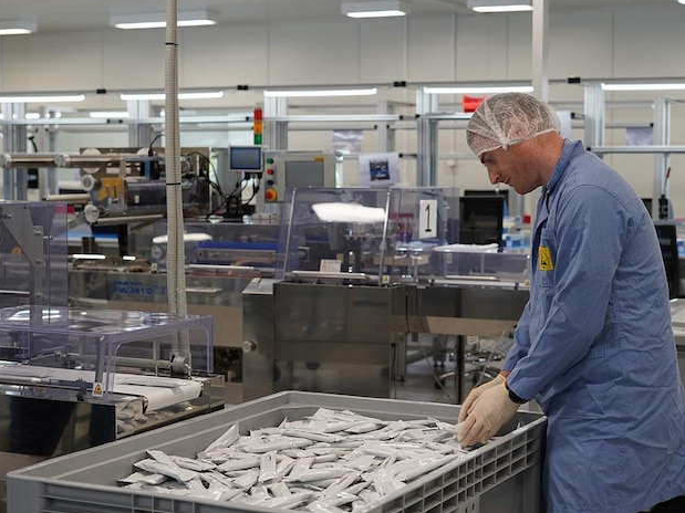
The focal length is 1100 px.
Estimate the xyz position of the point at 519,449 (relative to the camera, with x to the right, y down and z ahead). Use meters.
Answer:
(0.37, 0.40, 2.28)

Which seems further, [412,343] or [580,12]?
[580,12]

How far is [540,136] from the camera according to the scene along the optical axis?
2386 mm

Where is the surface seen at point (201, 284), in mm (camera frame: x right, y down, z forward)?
(-730, 147, 5718)

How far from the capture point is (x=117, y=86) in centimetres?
1280

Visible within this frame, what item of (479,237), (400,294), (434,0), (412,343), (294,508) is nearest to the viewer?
(294,508)

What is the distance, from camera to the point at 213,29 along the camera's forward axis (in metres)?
12.4

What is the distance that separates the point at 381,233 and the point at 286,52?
23.6 feet

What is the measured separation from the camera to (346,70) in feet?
38.6

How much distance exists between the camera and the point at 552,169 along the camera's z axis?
94.1 inches

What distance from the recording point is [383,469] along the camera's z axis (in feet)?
6.80

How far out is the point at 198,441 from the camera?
2289 mm

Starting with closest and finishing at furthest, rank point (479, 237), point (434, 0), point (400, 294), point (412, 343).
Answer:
point (400, 294)
point (412, 343)
point (479, 237)
point (434, 0)

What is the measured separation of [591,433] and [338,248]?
3.13 meters

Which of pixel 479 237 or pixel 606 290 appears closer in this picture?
pixel 606 290

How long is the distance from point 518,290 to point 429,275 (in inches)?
19.6

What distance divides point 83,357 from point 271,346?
2760mm

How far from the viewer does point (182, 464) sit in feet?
6.88

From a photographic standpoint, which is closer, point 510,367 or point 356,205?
point 510,367

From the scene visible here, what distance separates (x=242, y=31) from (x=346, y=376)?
7.84 m

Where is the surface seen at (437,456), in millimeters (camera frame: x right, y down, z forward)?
(191, 401, 2197)

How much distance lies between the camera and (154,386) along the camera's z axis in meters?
2.48

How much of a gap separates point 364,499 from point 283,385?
135 inches
